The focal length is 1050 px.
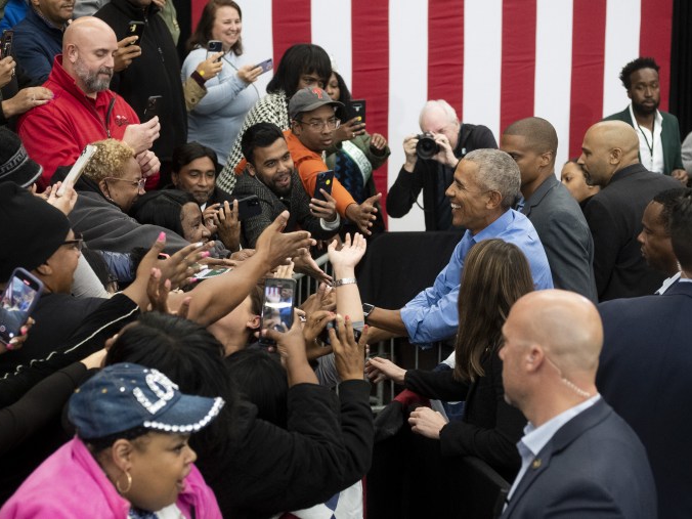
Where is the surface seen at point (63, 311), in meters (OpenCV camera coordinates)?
(-0.79, 0.15, 2.94)

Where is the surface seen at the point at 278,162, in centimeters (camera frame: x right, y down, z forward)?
(-34, -49, 527)

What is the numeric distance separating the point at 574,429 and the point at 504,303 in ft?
3.72

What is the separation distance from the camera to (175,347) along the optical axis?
94.5 inches

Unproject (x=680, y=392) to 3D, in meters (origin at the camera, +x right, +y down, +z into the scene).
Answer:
(0.90, 0.36, 2.83)

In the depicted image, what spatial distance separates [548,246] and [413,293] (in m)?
1.15

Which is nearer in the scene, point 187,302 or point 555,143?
point 187,302

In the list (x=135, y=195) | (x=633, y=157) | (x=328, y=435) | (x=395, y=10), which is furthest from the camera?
(x=395, y=10)

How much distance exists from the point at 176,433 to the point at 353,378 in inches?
36.2

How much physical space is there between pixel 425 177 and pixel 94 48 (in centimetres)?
215

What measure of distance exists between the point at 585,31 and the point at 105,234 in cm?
463

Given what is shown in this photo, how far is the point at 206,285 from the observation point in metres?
3.12

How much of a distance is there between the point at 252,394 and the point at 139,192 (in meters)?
1.88

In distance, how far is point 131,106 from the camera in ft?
18.9

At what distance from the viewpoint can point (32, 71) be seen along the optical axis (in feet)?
17.4

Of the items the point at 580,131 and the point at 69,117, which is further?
the point at 580,131

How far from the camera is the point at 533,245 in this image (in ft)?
14.0

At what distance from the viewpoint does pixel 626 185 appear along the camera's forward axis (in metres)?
5.26

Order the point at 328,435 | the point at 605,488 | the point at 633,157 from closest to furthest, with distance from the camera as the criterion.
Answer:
the point at 605,488
the point at 328,435
the point at 633,157

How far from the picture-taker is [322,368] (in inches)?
141

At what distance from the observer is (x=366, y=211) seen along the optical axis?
5.46m

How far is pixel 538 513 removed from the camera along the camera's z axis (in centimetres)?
213

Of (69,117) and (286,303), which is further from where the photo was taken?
(69,117)
